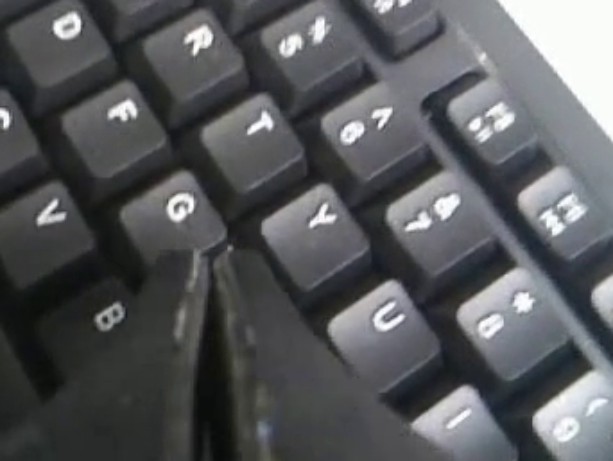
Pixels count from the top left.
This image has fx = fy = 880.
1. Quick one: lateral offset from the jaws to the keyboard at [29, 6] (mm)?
31 mm to the left
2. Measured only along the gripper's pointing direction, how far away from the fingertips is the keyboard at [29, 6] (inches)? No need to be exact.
2 in
